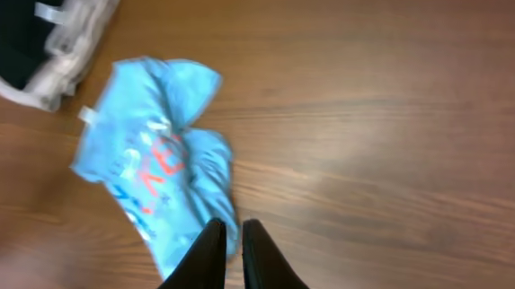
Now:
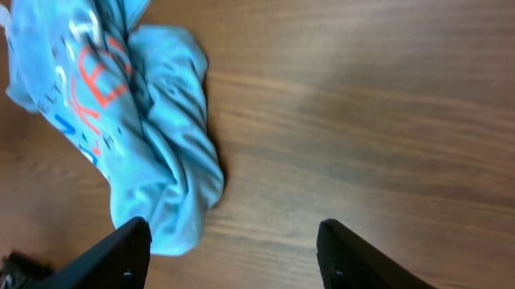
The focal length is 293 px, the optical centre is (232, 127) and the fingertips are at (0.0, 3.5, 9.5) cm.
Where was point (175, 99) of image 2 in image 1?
[212, 175]
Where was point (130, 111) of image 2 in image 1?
[185, 179]
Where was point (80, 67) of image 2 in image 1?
[153, 150]
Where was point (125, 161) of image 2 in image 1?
[177, 212]
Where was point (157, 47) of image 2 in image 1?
[201, 141]
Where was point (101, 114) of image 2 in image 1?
[165, 179]
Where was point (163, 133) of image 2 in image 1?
[202, 197]
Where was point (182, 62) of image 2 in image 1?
[218, 152]
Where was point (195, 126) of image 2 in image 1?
[223, 194]
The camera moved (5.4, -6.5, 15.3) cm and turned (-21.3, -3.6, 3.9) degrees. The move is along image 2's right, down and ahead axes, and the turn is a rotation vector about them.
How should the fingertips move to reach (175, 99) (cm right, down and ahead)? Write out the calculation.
Same point in image 1: (212, 175)
Lens distortion: small
Corrected for the turn = (212, 175) rotated by (21.3, 3.6, -3.9) degrees = (230, 65)
Shift in x = 230 − 175 = 55 px
Pixels from centre = 230 − 232 = -2 px
Depth = (focal length × move right − pixels from centre × move ahead) ÷ shift = (293 × 5.4 − (-2) × 15.3) ÷ 55 = (1582.2 − (-30.6)) ÷ 55 = 1612.8 ÷ 55 = 29.3 cm
Right of the camera = (x − centre x) × depth ÷ focal length = (175 − 232) × 29.3 ÷ 293 = -5.7 cm
Down from the camera = (y − centre y) × depth ÷ focal length = (99 − 127) × 29.3 ÷ 293 = -2.8 cm
From the fingertips = (right, down, depth) − fingertips = (-5.7, -2.8, 29.3) − (0.0, 3.5, 9.5) = (-5.7, -6.3, 19.8) cm
Would closing now pinch that exact spot? no
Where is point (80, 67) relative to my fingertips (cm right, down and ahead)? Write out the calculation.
Same point in image 1: (153, 150)
Lens distortion: small
Corrected for the turn = (153, 150) rotated by (21.3, 3.6, -3.9) degrees = (168, 44)
Shift in x = 168 − 80 = 88 px
Pixels from centre = 168 − 232 = -64 px
Depth = (focal length × move right − pixels from centre × move ahead) ÷ shift = (293 × 5.4 − (-64) × 15.3) ÷ 88 = (1582.2 − (-979.2)) ÷ 88 = 2561.4 ÷ 88 = 29.1 cm
Right of the camera ≈ -15.3 cm
Down from the camera ≈ -6.0 cm
From the fingertips = (right, down, depth) − fingertips = (-15.3, -6.0, 29.1) − (0.0, 3.5, 9.5) = (-15.3, -9.5, 19.6) cm
Would closing now pinch that exact spot? no
